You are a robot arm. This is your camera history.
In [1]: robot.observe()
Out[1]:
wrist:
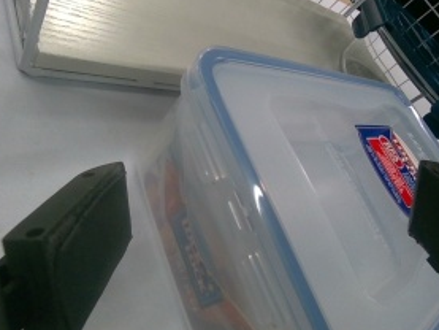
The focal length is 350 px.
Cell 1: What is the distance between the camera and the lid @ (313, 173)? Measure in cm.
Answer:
12.2 cm
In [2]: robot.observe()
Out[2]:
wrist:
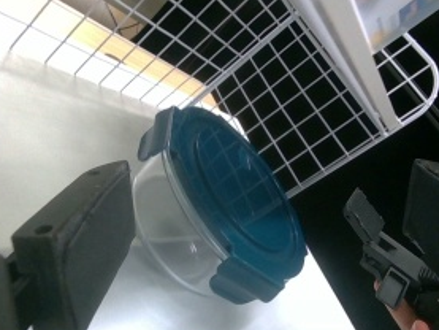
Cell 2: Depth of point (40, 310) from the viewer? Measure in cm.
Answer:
6.5 cm
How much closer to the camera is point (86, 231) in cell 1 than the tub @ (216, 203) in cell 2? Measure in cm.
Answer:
13.9 cm
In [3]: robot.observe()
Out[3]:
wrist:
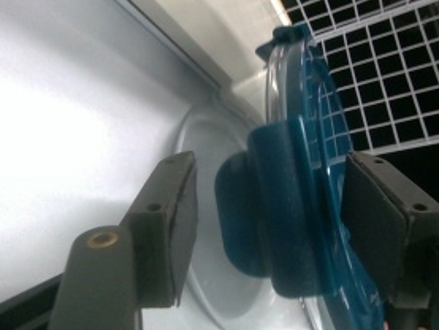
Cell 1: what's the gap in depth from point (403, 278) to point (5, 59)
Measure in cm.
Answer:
2.4 cm
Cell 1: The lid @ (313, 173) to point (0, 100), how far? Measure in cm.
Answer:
12.3 cm
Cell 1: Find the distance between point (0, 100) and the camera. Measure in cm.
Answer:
13.8 cm
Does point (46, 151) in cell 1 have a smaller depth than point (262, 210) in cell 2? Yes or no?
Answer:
yes
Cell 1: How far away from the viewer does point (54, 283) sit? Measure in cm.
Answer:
6.2 cm
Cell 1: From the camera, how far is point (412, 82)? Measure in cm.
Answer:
26.2 cm
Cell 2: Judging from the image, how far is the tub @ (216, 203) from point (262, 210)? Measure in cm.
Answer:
6.0 cm
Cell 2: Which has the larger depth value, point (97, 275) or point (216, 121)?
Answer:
point (216, 121)
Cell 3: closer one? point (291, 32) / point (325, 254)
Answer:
point (325, 254)
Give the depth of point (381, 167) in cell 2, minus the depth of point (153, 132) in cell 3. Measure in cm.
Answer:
96.8 cm
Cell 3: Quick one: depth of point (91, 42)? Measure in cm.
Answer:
12.3 cm
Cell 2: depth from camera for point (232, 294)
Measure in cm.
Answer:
20.7 cm
